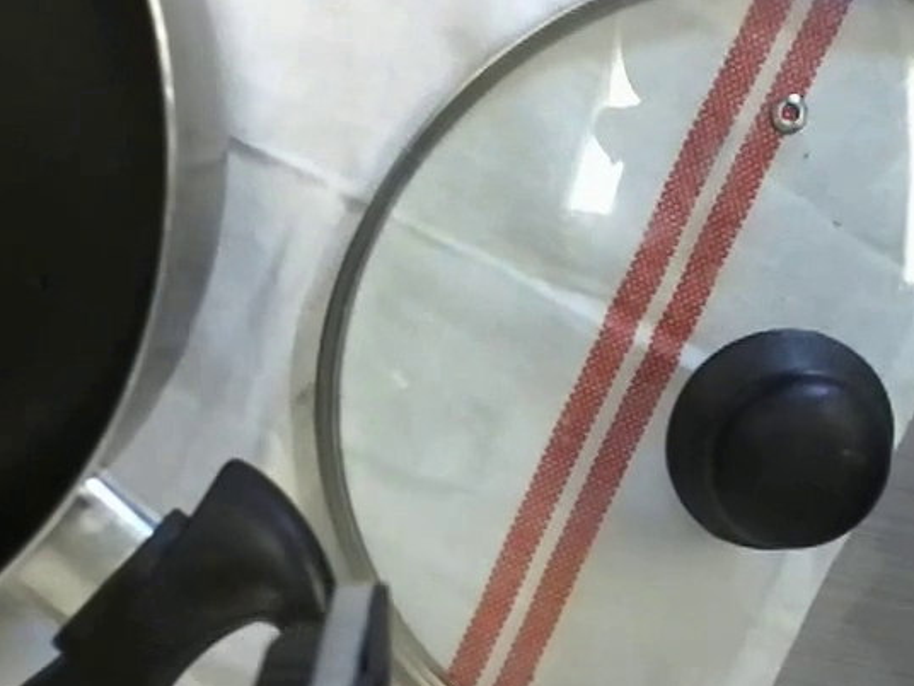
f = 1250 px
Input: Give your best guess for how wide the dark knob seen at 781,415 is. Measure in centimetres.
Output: 6.0 centimetres
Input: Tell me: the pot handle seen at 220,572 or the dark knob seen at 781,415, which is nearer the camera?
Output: the pot handle
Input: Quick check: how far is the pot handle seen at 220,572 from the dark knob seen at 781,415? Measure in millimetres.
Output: 155 millimetres
